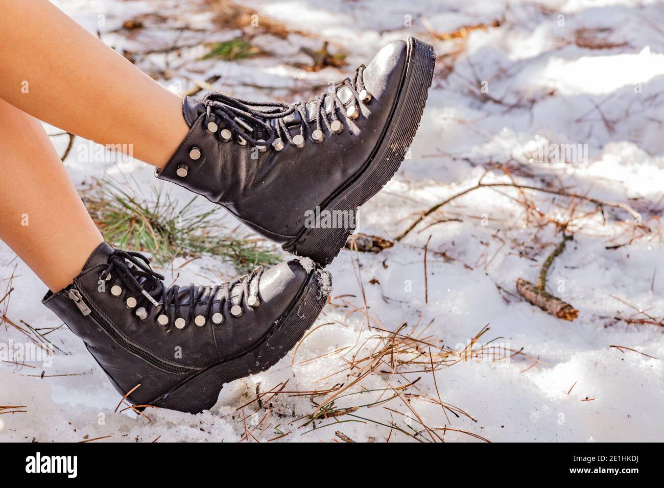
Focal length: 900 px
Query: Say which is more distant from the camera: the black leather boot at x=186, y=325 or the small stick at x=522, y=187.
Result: The small stick
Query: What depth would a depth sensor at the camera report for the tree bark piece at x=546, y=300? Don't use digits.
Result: One hundred seventeen centimetres
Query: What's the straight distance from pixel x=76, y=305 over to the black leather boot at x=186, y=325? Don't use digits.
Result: Twelve centimetres
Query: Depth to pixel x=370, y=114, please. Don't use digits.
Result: One hundred one centimetres
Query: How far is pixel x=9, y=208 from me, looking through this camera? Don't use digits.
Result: Ninety-four centimetres
